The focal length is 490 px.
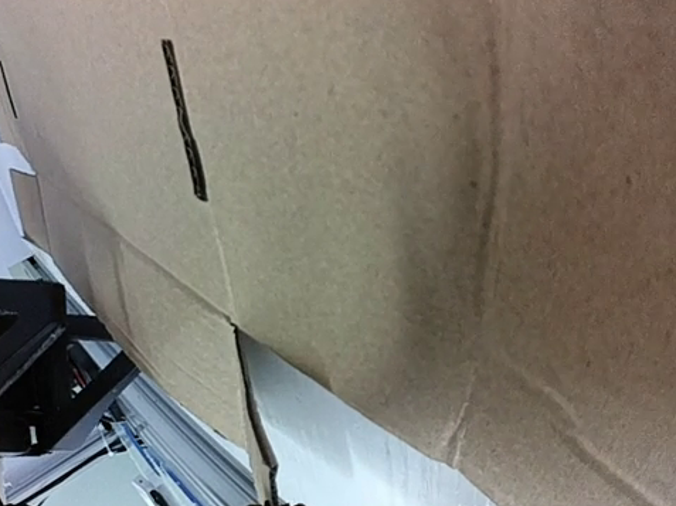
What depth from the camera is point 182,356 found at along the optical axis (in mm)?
141

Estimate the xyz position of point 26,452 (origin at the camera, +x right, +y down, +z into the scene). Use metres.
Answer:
(-0.142, 0.092, 0.178)

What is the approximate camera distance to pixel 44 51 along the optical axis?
121 mm

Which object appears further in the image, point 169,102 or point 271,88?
point 169,102

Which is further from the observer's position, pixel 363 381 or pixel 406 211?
pixel 363 381

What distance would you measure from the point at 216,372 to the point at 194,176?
6.3 centimetres

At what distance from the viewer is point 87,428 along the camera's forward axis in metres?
0.184

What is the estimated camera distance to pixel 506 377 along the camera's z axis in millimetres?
54

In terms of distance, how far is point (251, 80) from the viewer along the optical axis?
6.3 centimetres

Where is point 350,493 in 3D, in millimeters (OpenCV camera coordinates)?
(4, 63, 117)

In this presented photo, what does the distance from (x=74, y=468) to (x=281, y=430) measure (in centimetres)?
67.6

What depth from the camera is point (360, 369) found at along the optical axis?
0.251 ft

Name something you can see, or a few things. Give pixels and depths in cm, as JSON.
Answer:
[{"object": "sheet", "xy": [407, 149], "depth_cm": 5.0}]

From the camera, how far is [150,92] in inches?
3.34

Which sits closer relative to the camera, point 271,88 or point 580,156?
point 580,156

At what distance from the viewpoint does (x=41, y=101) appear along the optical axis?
5.62 inches

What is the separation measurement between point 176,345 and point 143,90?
3.26 inches

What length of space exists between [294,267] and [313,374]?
2.4cm
